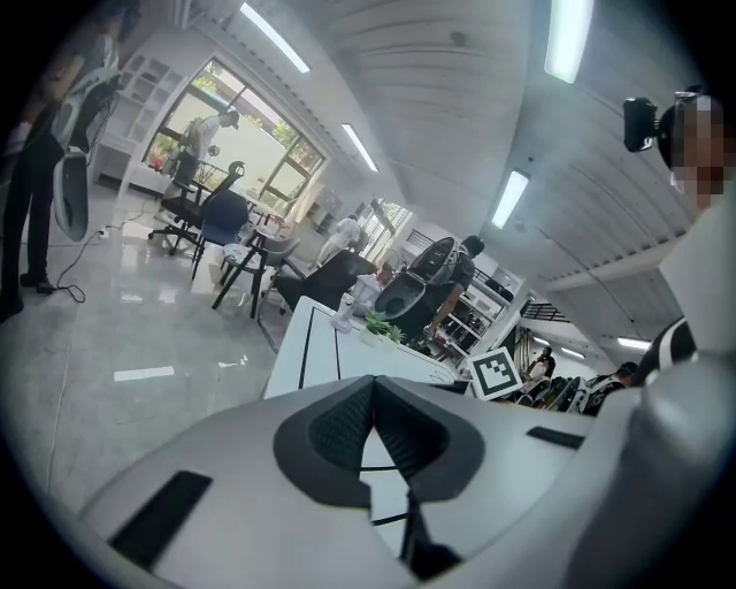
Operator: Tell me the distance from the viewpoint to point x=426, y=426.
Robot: 0.06 metres.
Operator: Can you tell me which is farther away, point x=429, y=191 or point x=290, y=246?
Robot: Point x=429, y=191.
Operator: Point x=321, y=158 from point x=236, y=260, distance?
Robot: 4.05 metres.
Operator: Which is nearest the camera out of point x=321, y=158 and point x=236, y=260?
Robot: Point x=236, y=260.
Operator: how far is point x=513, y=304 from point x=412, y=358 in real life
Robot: 3.71 metres.
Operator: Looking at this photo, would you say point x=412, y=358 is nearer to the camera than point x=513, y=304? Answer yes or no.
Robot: Yes.
